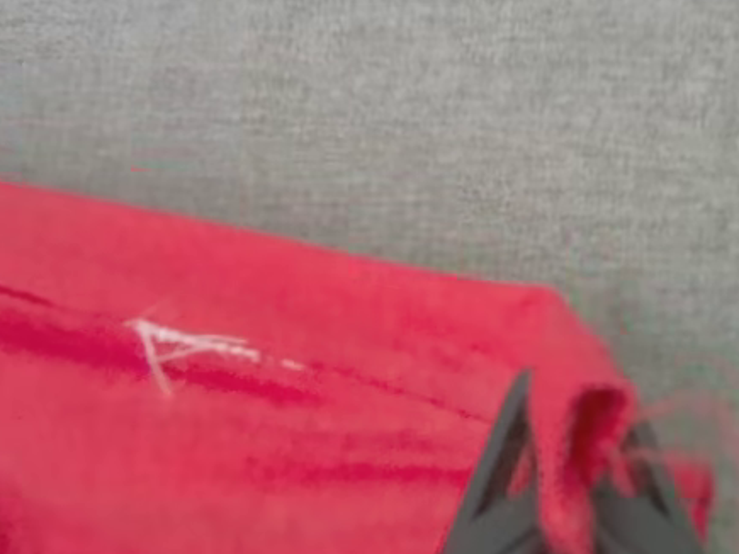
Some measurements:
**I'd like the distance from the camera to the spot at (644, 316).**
13.9 cm

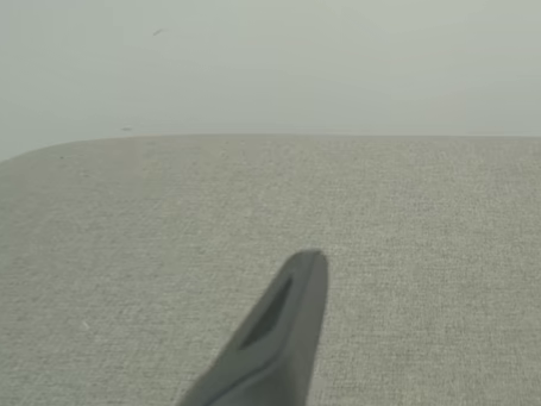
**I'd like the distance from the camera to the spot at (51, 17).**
73.6 cm

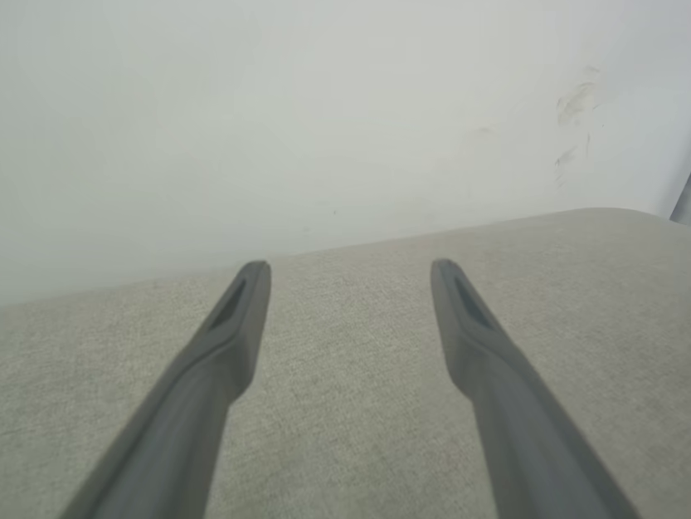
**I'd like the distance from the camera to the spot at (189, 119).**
41.8 cm

